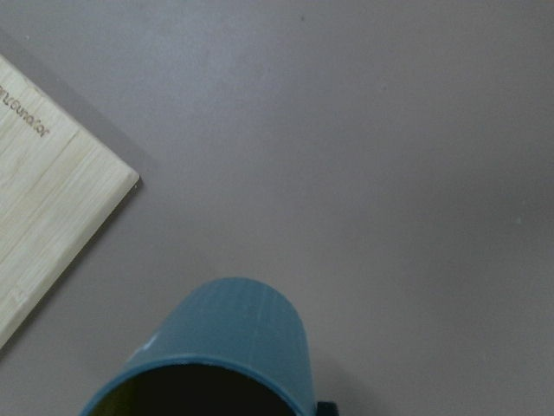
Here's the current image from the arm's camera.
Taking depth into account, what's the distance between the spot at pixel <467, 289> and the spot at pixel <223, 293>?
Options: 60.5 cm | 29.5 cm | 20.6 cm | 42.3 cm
20.6 cm
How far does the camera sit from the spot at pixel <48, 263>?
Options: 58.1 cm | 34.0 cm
34.0 cm
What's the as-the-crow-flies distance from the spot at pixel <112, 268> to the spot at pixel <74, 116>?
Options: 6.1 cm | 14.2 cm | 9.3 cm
14.2 cm
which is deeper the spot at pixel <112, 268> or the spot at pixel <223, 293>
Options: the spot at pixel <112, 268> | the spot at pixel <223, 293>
the spot at pixel <112, 268>
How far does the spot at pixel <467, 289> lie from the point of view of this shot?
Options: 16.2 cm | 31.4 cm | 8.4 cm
31.4 cm
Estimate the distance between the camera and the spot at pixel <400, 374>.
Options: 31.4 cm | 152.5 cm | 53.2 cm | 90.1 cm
31.4 cm
